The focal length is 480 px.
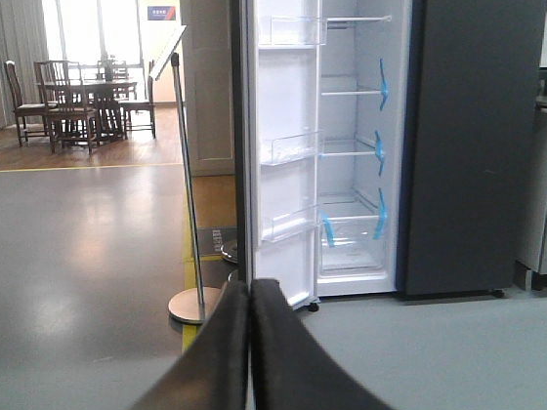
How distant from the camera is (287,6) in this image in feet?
4.995

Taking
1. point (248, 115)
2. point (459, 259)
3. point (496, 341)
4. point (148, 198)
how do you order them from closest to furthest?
point (248, 115), point (496, 341), point (459, 259), point (148, 198)

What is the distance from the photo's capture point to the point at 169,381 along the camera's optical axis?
0.074 m

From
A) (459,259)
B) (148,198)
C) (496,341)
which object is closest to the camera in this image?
(496,341)

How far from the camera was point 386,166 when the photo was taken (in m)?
2.031

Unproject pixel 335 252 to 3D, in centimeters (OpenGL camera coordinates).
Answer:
(26.0, -19.9, -206.4)

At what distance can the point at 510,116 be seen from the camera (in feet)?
6.177

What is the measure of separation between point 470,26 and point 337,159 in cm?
84.0

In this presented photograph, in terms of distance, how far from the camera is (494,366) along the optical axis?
165.7 cm

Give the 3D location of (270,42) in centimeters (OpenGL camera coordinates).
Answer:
(-1.1, 50.9, -150.1)

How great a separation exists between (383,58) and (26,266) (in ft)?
6.537

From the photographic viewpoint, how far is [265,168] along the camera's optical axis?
161.4 centimetres

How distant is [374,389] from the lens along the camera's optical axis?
1550 millimetres

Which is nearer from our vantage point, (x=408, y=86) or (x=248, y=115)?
(x=248, y=115)

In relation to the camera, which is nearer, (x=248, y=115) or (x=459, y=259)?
(x=248, y=115)

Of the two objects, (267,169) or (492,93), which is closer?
(267,169)

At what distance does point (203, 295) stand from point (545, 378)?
4.100 ft

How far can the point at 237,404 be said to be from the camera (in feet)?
0.226

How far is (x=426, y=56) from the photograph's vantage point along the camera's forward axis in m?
1.766

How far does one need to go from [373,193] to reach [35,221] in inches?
88.65

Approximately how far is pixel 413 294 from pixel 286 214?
0.699 meters

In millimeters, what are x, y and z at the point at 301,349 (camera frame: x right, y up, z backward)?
(5, -25, -85)

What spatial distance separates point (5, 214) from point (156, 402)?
147.54 inches
